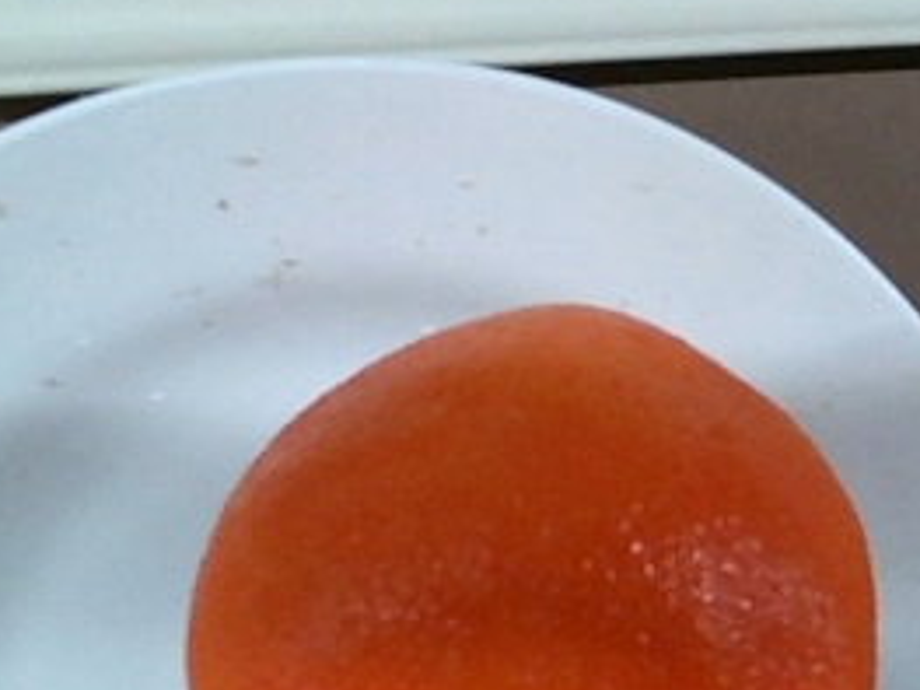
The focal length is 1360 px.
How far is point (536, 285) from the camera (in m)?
0.22
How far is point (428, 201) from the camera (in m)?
0.21
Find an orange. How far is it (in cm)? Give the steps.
Location: (533, 604)
Endpoints: (190, 665), (872, 665)
Apparent size = 872 − 190 = 682 px
Actual size ≈ 6.5 cm
Distance from the camera = focal length × actual size ÷ apparent size = 1360 × 6.5 ÷ 682 = 13.0 cm
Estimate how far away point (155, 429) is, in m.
0.22
